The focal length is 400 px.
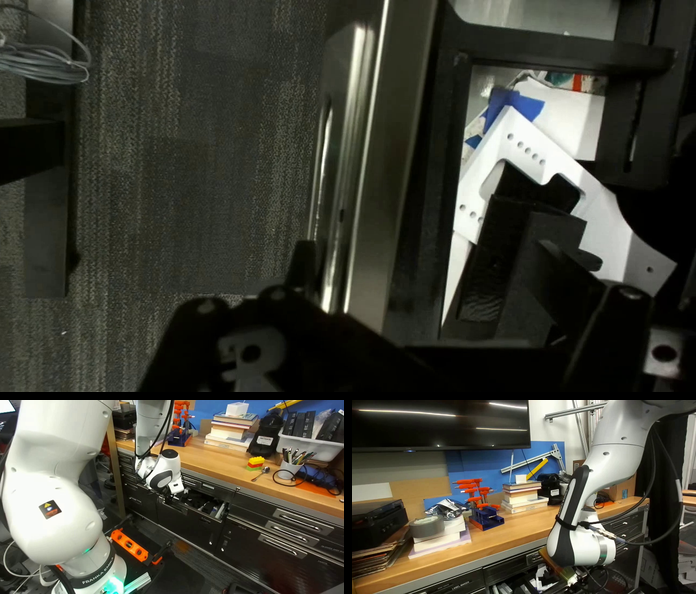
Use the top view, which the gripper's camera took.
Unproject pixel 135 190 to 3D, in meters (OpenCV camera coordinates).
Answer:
(-0.445, -0.016, 0.830)

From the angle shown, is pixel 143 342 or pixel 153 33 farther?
pixel 143 342

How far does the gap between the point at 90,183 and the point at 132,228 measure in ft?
0.39

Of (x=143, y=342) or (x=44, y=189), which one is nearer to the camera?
(x=44, y=189)

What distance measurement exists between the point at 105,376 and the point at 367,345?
1.06 m

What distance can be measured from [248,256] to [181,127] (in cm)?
31.7

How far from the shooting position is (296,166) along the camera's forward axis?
0.91m

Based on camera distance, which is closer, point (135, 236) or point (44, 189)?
point (44, 189)

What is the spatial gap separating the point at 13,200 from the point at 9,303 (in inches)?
8.71

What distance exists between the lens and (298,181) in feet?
3.00

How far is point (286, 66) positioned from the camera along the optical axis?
2.783ft

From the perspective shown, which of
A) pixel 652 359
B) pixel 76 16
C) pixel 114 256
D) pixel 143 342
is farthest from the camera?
pixel 143 342

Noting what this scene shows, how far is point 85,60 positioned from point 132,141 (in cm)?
16.4

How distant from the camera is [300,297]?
11.3cm

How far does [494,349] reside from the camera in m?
0.10

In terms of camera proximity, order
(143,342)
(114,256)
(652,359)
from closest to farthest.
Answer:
(652,359), (114,256), (143,342)

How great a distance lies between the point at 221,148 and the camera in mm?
854

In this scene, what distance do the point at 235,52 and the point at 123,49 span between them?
206 mm

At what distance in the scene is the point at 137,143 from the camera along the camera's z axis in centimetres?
81.1

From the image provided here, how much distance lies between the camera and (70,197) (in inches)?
31.40

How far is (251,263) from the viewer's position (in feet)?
3.06

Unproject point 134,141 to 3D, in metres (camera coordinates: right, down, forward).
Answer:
(-0.436, -0.116, 0.808)

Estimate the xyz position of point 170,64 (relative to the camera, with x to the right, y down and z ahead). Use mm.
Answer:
(-355, -266, 792)
